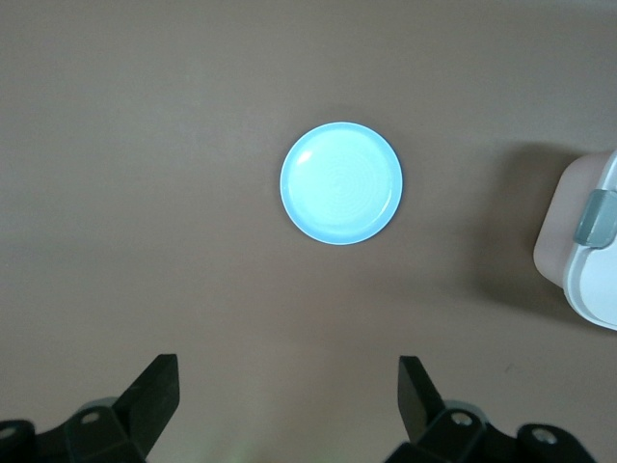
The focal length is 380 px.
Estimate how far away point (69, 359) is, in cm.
67.6
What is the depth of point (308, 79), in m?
0.568
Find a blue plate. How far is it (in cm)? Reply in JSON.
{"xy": [341, 177], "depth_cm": 58.1}
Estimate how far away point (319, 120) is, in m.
0.576
